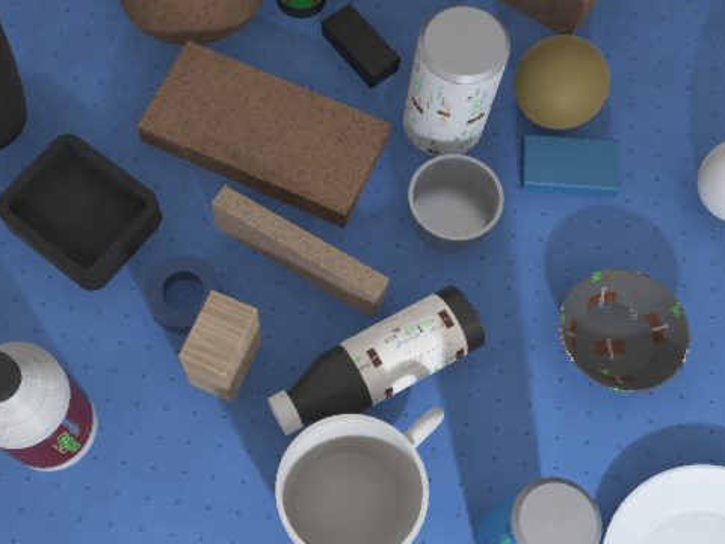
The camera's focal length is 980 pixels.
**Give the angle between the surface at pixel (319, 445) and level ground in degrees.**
83 degrees.

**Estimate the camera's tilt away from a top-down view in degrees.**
21 degrees.

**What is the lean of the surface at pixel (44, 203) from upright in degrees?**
90 degrees.

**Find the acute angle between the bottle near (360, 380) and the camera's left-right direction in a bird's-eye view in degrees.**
30 degrees.

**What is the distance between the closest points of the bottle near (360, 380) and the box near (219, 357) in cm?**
2.6cm.

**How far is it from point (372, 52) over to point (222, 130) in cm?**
14.5cm.

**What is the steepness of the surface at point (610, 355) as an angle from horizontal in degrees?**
0 degrees.

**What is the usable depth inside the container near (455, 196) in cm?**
3.4cm.

